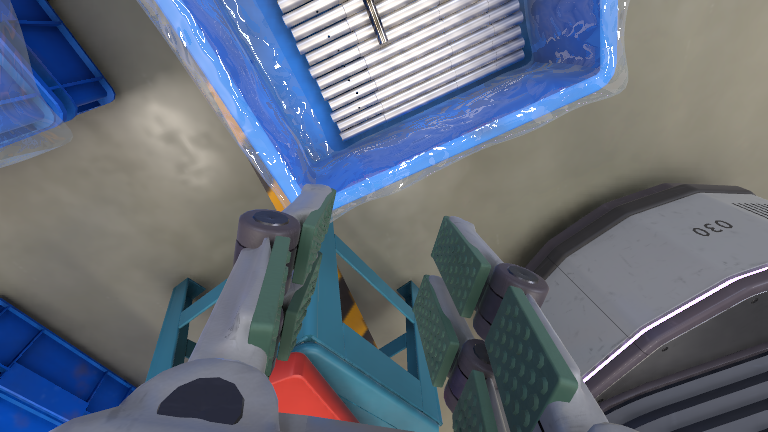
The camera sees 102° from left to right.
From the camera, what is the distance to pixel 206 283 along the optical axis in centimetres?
53.2

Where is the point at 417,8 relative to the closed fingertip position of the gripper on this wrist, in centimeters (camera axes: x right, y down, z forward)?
(3.3, -20.9, 15.5)

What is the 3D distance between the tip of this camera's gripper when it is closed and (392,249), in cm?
44.0

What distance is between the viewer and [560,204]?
0.581 metres

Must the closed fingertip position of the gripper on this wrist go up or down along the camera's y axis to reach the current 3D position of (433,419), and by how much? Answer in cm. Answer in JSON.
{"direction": "down", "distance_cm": 23.3}

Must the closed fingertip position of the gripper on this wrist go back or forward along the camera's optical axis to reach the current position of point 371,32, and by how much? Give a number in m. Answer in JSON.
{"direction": "forward", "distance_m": 0.158}

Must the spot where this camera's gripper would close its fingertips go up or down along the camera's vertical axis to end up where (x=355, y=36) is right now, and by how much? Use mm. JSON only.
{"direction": "up", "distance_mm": 185}

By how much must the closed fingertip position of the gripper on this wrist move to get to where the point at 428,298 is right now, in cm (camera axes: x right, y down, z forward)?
(2.2, 1.3, 0.8)

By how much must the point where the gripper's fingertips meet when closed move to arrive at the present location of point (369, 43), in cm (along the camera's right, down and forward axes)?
(-1.1, -18.2, 16.3)

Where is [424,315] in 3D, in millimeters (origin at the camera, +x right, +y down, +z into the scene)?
(17, 43, 135)

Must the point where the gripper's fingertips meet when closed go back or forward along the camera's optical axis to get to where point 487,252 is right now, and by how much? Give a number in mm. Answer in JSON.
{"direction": "back", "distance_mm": 22}

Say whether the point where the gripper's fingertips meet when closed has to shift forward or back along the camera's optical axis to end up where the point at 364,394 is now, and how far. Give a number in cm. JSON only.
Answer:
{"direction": "forward", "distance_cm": 19.6}

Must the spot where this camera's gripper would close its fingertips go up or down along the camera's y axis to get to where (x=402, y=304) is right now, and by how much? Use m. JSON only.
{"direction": "down", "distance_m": 0.119}

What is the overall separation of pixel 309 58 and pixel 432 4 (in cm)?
12.1

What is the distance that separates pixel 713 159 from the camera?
23.27 inches

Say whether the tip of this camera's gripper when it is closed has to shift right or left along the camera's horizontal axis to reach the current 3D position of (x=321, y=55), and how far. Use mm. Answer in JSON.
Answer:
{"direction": "left", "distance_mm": 55}

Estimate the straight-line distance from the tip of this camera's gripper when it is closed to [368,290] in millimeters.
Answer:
494

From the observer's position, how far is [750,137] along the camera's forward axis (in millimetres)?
580
